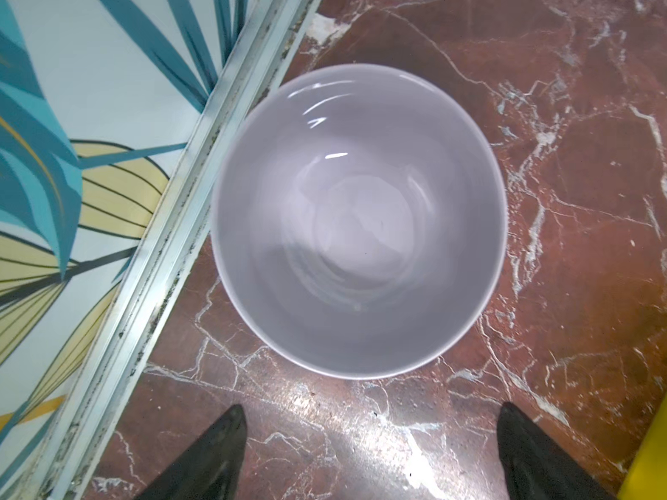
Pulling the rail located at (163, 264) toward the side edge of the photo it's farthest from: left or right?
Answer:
right
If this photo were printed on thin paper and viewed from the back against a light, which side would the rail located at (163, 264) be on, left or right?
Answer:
right
